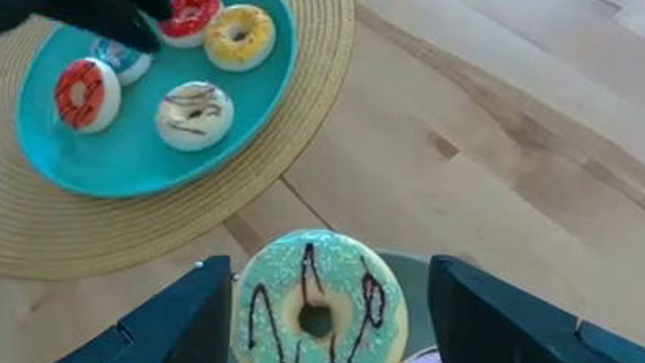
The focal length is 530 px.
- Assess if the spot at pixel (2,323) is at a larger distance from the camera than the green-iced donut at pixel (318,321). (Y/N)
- Y
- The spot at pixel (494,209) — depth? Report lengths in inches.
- The spot at pixel (494,209) sits about 11.4 inches away.
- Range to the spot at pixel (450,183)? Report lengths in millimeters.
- Somewhere near 302 millimeters.
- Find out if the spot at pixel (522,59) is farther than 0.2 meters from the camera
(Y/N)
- Y
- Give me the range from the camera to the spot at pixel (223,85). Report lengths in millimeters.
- About 360 millimeters.
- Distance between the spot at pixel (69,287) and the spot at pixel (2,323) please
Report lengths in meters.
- Straight line: 0.046 meters.
